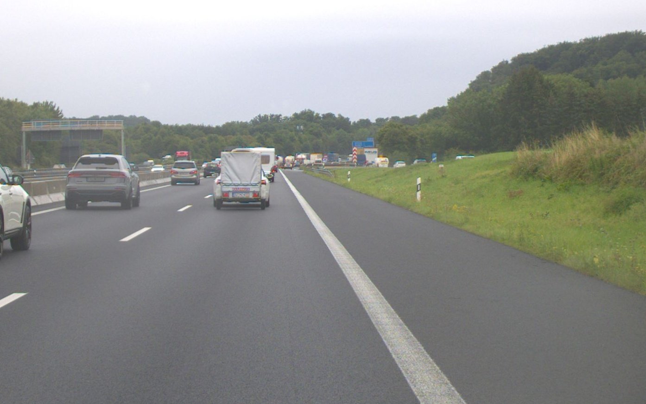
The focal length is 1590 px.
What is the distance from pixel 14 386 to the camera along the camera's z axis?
35.6 ft

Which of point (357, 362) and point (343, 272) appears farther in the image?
point (343, 272)

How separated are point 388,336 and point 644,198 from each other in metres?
23.8

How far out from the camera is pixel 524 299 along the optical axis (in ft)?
57.8

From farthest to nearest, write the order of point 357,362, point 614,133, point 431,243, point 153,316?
point 614,133 > point 431,243 > point 153,316 > point 357,362

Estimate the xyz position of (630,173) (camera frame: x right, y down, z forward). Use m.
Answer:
(8.23, -0.75, 42.69)

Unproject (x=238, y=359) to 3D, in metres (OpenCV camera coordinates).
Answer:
(-0.66, 1.22, 12.33)

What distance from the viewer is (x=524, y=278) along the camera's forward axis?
20856 mm

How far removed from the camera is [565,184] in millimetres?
50671

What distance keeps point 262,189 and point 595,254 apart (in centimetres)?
2483

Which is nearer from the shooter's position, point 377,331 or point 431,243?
point 377,331

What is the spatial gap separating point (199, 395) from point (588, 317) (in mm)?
6274

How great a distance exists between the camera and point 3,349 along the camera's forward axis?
41.6 ft

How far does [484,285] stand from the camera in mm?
20132

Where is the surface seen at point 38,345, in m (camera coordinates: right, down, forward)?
(-2.36, 1.18, 13.14)

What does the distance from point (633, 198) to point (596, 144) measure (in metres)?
15.0

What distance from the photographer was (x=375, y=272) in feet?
71.3

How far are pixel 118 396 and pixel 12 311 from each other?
5.81m

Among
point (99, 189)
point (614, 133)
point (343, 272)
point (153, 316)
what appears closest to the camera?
point (153, 316)

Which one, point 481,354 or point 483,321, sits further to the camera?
point 483,321

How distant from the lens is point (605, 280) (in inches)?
840

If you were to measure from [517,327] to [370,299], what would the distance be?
3042 mm

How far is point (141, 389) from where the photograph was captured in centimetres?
1056
